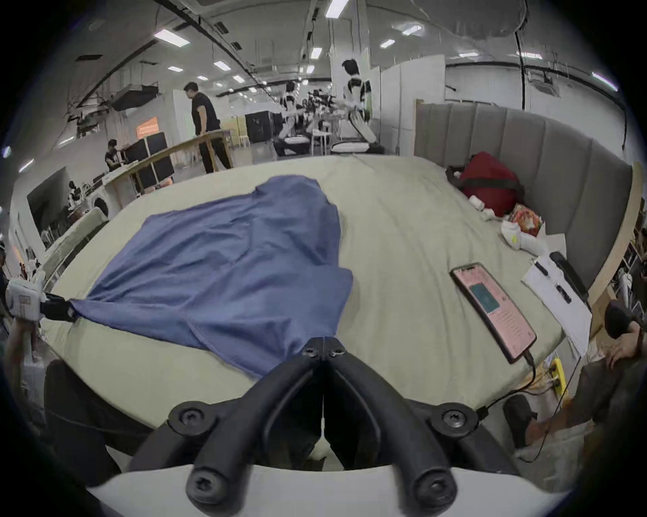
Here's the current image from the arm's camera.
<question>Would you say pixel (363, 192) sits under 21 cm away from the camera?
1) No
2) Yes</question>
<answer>1) No</answer>
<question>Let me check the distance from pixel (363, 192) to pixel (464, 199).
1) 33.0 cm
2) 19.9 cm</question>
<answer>1) 33.0 cm</answer>
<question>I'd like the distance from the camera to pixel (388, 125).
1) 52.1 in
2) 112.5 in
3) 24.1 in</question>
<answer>2) 112.5 in</answer>
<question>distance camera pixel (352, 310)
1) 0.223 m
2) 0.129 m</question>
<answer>1) 0.223 m</answer>
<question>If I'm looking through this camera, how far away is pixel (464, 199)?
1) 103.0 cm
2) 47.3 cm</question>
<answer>2) 47.3 cm</answer>
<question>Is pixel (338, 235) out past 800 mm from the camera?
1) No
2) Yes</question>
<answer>1) No</answer>
